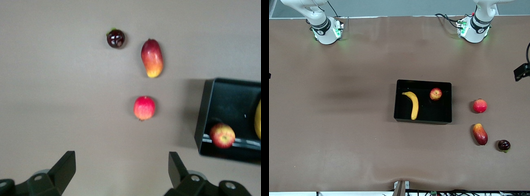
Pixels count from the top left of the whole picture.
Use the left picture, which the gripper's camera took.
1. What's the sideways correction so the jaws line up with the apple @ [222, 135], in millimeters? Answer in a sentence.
The left-right offset of the apple @ [222, 135] with respect to the end effector is 297 mm right.
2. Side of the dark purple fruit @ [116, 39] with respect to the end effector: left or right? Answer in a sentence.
To center on the dark purple fruit @ [116, 39], the arm must translate left.
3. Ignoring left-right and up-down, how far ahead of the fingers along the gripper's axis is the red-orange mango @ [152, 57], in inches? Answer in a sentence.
The red-orange mango @ [152, 57] lies ahead of the gripper tips, along the gripper axis, by 13.7 in.
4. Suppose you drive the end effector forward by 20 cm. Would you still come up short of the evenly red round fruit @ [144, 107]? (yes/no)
yes
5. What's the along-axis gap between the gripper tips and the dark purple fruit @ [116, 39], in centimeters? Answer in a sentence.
The axial distance from the jaws to the dark purple fruit @ [116, 39] is 36.6 cm.
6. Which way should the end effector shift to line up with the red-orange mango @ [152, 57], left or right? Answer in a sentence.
To grasp the red-orange mango @ [152, 57], the jaws have to slide right.
